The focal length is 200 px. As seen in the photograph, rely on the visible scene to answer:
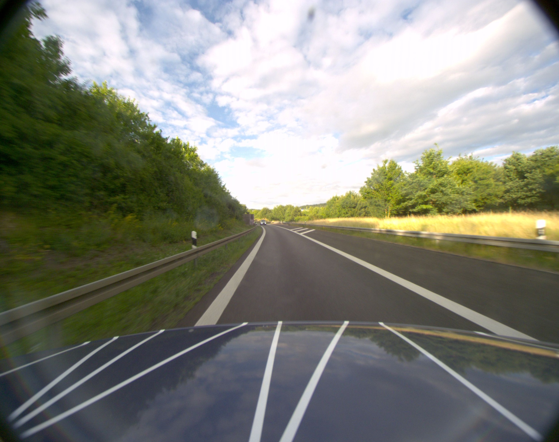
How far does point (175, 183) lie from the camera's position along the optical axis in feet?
42.2

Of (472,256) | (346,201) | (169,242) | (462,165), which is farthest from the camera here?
(346,201)

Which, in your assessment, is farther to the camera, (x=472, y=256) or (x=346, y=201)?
(x=346, y=201)

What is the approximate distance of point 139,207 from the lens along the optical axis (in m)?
10.0

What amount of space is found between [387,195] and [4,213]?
29.4 meters

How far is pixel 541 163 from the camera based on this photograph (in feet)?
80.0

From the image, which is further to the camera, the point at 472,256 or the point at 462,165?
the point at 462,165

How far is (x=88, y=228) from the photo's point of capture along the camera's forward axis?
6336 mm

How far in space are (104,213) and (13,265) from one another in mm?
4974

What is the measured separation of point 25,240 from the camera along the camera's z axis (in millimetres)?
5024

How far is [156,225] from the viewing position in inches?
392

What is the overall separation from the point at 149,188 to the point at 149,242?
154 inches

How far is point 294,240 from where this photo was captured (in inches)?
605

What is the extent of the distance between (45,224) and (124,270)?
298cm

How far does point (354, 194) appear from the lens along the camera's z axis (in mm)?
48465

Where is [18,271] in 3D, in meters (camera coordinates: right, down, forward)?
(-5.54, 1.01, 4.15)

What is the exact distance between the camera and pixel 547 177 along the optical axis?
23593mm

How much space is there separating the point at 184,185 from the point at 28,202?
412 inches

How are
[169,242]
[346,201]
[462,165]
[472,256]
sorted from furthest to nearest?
1. [346,201]
2. [462,165]
3. [169,242]
4. [472,256]

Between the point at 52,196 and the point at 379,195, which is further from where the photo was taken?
the point at 379,195

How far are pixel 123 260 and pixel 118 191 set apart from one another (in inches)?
177

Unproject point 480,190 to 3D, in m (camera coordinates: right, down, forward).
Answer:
(24.14, -3.96, 23.70)

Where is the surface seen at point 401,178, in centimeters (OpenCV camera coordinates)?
(1512, -556, 2459)
